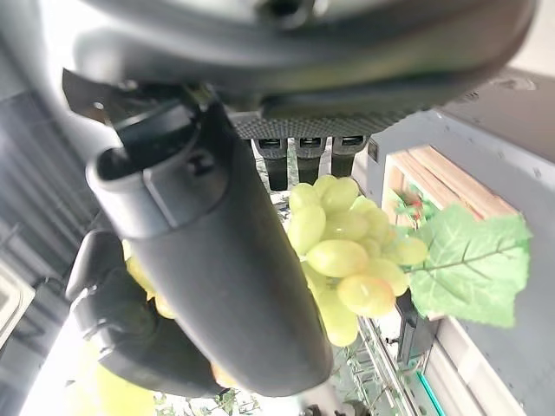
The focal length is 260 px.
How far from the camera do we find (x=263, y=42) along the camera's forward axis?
43mm

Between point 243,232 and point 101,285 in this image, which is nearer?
point 243,232

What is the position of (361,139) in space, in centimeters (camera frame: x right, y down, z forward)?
(3.3, -2.9, 10.1)

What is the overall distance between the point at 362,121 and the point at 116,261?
0.144 metres

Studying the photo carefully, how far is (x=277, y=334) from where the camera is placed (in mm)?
73

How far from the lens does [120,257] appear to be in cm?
14.9

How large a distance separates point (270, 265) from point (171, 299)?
0.026m

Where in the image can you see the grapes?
[342, 251]

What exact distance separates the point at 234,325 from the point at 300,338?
2.3 centimetres

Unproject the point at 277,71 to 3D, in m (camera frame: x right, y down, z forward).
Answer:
(0.000, -0.026, 0.047)

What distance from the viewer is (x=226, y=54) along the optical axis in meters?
0.045

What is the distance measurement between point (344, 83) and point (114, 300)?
141mm

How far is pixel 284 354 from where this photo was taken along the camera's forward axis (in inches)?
3.07

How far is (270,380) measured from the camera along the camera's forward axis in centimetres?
8.2

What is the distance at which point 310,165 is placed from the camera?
0.435 ft

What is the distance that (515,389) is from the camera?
0.680m

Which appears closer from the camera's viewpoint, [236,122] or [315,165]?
[236,122]
